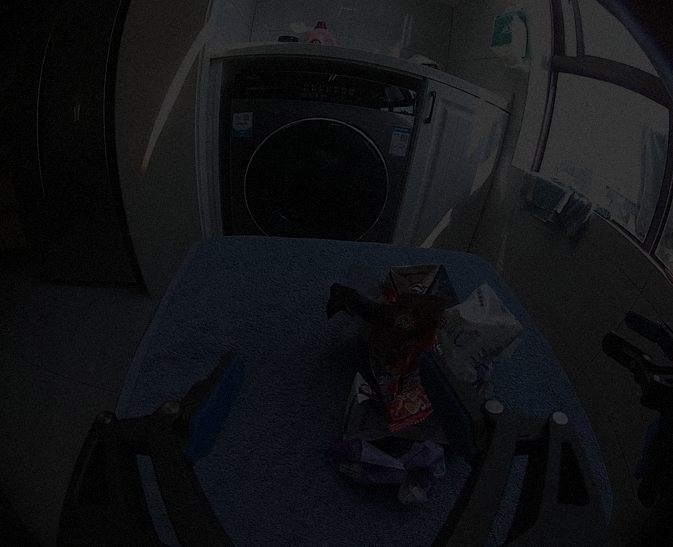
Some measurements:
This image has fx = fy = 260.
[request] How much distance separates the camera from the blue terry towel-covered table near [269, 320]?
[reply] 300 mm
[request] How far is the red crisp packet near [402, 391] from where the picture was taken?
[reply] 167 mm
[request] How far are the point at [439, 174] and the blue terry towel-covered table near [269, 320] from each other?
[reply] 866 mm
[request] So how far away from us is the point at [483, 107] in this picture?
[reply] 683 mm
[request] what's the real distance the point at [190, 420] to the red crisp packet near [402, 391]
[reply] 144 mm
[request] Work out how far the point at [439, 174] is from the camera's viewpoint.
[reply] 857 mm
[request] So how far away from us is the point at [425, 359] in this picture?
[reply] 107 mm
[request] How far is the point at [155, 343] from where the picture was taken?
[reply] 241 mm
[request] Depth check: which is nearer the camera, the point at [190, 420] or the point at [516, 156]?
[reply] the point at [190, 420]
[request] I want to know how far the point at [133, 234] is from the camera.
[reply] 735 mm
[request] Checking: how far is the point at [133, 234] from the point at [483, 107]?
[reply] 1393 mm
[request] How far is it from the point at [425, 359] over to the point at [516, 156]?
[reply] 1075 mm
